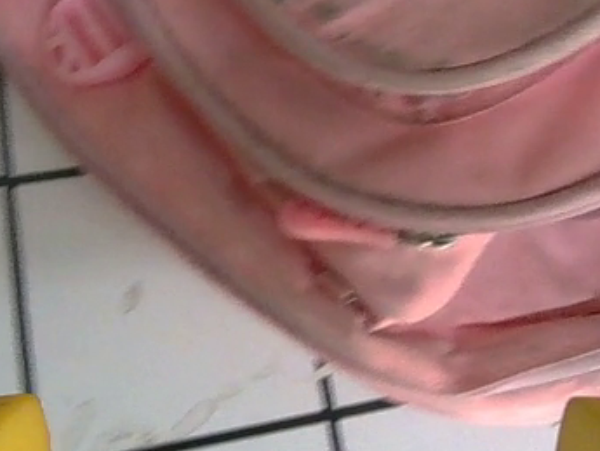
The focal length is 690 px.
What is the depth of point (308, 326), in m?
0.194
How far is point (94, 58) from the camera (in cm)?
22.0
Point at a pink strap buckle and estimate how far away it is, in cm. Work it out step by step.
Location: (91, 51)
Opposite edges: (57, 4), (114, 80)
Size in pixels = √((114 - 57)² + (80 - 4)²) = 95 px
Physical size ≈ 3.1 cm
Depth = focal length · physical size / size in pixels = 690 · 3.1 / 95 = 22.5 cm
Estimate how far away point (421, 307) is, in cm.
18.0
